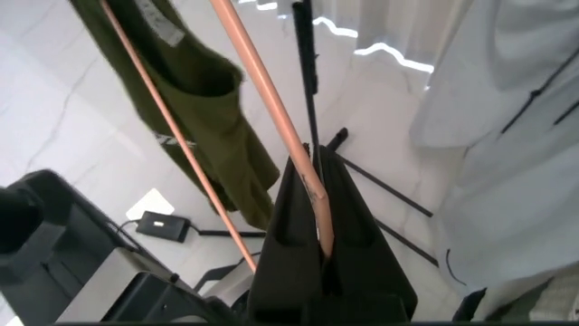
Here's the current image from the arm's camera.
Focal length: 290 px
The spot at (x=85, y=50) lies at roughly 1764 millimeters from the camera.
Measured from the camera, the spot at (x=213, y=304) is 396 millimeters away.
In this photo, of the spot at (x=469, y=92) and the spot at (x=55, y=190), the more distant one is the spot at (x=469, y=92).
